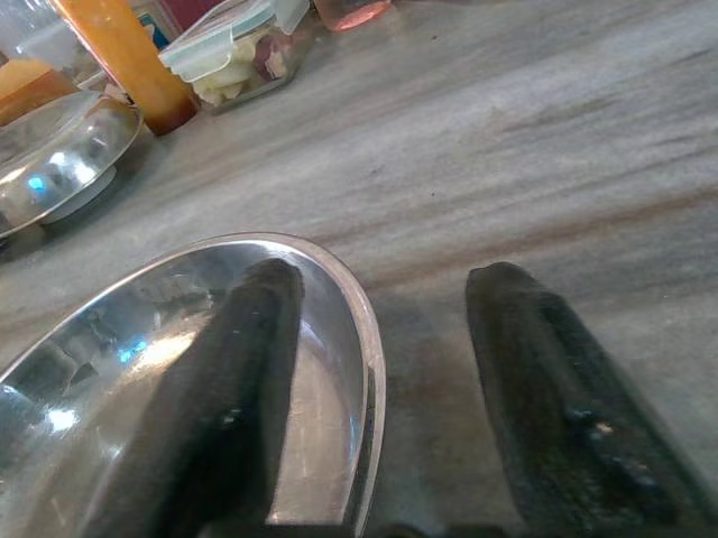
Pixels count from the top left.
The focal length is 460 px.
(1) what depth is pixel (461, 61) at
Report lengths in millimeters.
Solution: 242 millimeters.
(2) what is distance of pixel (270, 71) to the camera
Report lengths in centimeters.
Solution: 36.2 centimeters.
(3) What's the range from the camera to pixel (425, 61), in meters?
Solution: 0.264 meters.
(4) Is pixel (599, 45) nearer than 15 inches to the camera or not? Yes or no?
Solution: Yes.
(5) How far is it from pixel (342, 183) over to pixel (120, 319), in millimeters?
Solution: 108 millimeters.
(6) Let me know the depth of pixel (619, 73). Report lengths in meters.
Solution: 0.172 meters.
